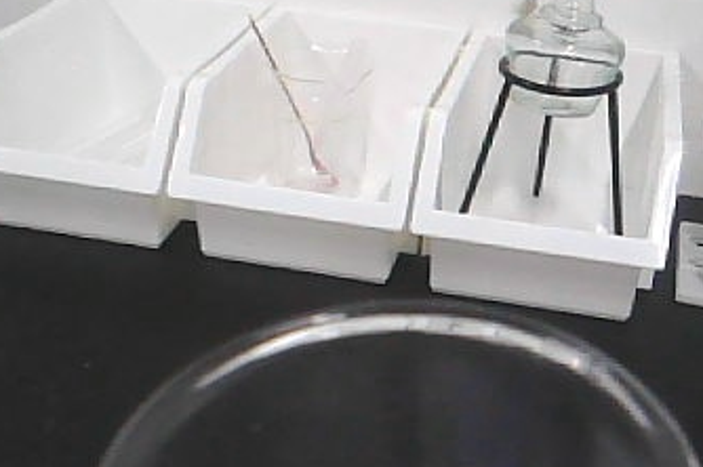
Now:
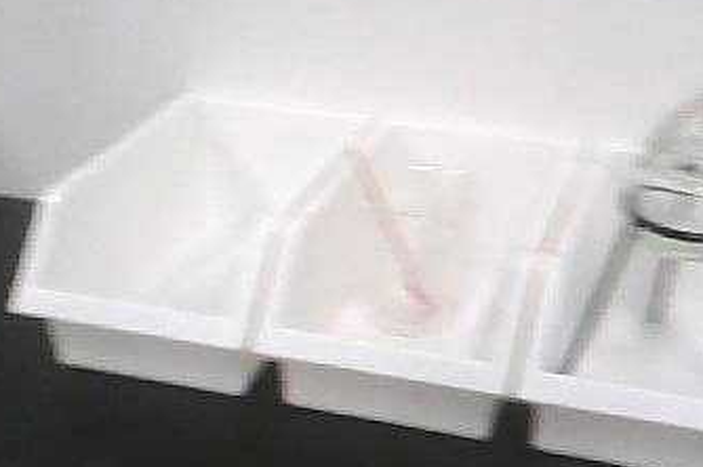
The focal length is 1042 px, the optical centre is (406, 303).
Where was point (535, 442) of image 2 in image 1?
[429, 285]
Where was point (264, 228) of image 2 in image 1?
[177, 86]
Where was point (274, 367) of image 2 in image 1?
[187, 226]
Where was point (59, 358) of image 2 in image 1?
out of view
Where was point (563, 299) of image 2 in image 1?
[452, 151]
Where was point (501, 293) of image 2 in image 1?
[399, 166]
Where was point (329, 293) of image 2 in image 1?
[238, 155]
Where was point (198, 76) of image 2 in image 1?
out of view
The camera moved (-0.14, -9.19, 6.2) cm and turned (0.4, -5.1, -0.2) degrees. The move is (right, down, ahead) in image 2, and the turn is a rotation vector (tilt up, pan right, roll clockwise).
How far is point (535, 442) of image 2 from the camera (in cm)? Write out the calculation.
In image 1: (429, 285)
Lens distortion: small
Without the rotation = (429, 285) rotated by (-0.4, 5.1, 0.2) degrees = (522, 292)
Parallax in y = 292 - 442 = -150 px
Pixels from centre = 292 - 303 = -11 px
Depth = (focal length × move down - pixels from centre × move ahead) / parallax = (1042 × (-9.19) - (-11) × 6.2) / (-150) = (-9575.98 - (-68.2)) / (-150) = -9507.78 / (-150) = 63.4 cm
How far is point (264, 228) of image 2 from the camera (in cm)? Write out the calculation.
In image 1: (177, 86)
Lens distortion: small
Without the rotation = (177, 86) rotated by (-0.4, 5.1, 0.2) degrees = (274, 96)
Parallax in y = 96 - 228 = -132 px
Pixels from centre = 96 - 303 = -207 px
Depth = (focal length × move down - pixels from centre × move ahead) / parallax = (1042 × (-9.19) - (-207) × 6.2) / (-132) = (-9575.98 - (-1283.4)) / (-132) = -8292.58 / (-132) = 62.8 cm
